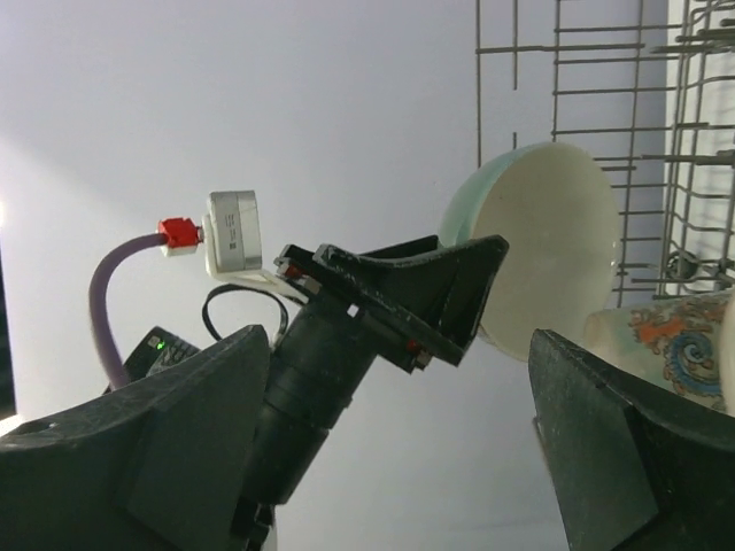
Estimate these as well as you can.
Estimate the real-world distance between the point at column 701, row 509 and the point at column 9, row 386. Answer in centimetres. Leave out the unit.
257.6

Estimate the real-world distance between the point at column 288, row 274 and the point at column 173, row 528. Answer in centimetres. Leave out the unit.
21.4

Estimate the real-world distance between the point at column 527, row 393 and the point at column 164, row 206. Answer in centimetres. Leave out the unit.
57.5

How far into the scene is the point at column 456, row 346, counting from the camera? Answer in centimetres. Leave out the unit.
28.0

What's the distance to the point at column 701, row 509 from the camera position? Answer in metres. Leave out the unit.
0.060

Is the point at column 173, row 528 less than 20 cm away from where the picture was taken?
yep

